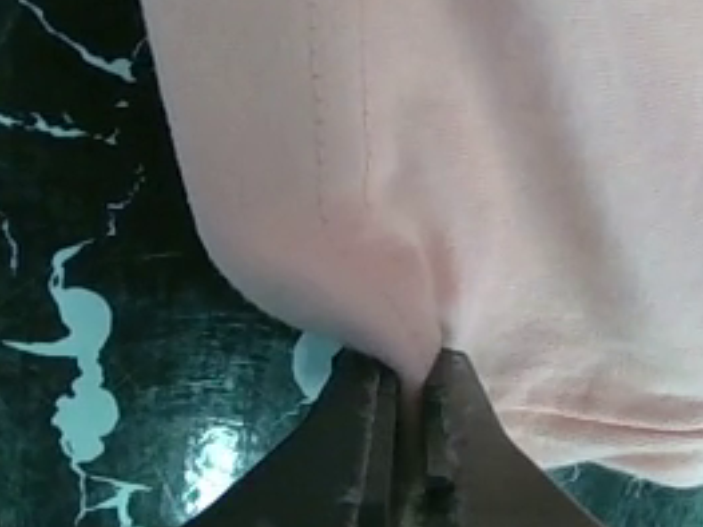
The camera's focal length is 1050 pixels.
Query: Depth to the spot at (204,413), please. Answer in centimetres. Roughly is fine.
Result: The estimated depth of the spot at (204,413) from the camera is 15cm.
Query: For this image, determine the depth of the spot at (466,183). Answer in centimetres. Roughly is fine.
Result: The camera's distance to the spot at (466,183) comes out to 14cm.
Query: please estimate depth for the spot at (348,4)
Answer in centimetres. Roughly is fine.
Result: Looking through the camera, the spot at (348,4) is about 12cm away.
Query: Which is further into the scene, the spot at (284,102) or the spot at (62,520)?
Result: As for the spot at (284,102) and the spot at (62,520), the farther away is the spot at (62,520).
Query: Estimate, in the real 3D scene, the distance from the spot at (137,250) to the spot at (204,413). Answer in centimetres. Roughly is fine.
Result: The real-world distance between the spot at (137,250) and the spot at (204,413) is approximately 3cm.
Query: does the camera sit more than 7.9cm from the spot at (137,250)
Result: Yep.
